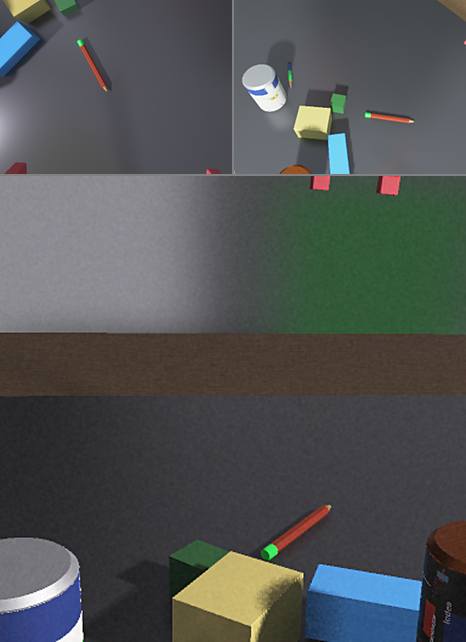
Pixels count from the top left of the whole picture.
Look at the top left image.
Operator: how far the block at (8, 50) from the pencil at (92, 64)
Robot: Around 16.0 centimetres.
Operator: how far the cube at (67, 6) from the spot at pixel (188, 55)
Robot: Around 26.9 centimetres.
Operator: how far the spot at pixel (115, 154) from the spot at pixel (202, 74)
Robot: Around 26.5 centimetres.
